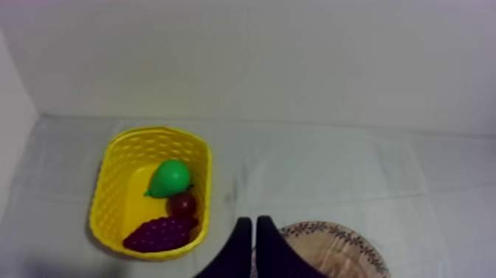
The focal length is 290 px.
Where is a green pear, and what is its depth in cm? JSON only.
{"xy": [169, 179], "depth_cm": 51.7}
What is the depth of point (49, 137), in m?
0.584
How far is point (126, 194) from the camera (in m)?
0.526
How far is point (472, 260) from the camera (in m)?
0.497
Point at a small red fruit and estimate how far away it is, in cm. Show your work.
Pixel: (182, 202)
Opposite edges: (182, 193), (182, 217)
Size in pixels = 217 - 193 = 24 px
Actual size ≈ 4.4 cm
Depth = focal length * actual size / size in pixels = 290 * 4.4 / 24 = 53.2 cm
